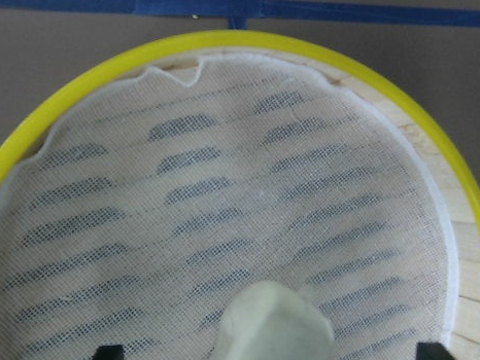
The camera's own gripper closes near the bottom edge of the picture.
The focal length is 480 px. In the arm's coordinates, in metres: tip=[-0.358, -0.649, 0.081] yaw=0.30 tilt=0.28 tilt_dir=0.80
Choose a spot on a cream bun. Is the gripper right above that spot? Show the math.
Cream bun: pixel (258, 346)
Where the gripper would land: (230, 318)
Offset right in the image ≈ 0.010 m
Offset up in the image ≈ -0.011 m
Image right, in the arm's axes = (cos(yaw), sin(yaw)) = (cos(0.30), sin(0.30)) = (0.955, 0.296)
Image up, in the arm's axes = (-sin(yaw), cos(yaw)) = (-0.296, 0.955)
Move = offset right * image right + offset up * image up = 0.010 * (0.955, 0.296) + (-0.011) * (-0.296, 0.955) = (0.013, -0.008) m
Target = tip + move = (-0.358, -0.649) + (0.013, -0.008) = (-0.345, -0.657) m
Length of the move = sqrt(0.013^2 + (-0.008)^2) = 0.015 m
Lined up (within 0.02 m)? 0.015 < 0.02, so yes
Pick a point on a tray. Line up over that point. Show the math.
Tray: pixel (227, 38)
Where the gripper would land: (230, 318)
Offset right in the image ≈ -0.008 m
Offset up in the image ≈ 0.114 m
Image right, in the arm's axes = (cos(yaw), sin(yaw)) = (cos(0.30), sin(0.30)) = (0.955, 0.296)
Image up, in the arm's axes = (-sin(yaw), cos(yaw)) = (-0.296, 0.955)
Move = offset right * image right + offset up * image up = -0.008 * (0.955, 0.296) + 0.114 * (-0.296, 0.955) = (-0.041, 0.107) m
Target = tip + move = (-0.358, -0.649) + (-0.041, 0.107) = (-0.399, -0.542) m
Length of the move = sqrt((-0.041)^2 + 0.107^2) = 0.115 m
Lined up before the move (within 0.02 m)? 0.115 >= 0.02, so no
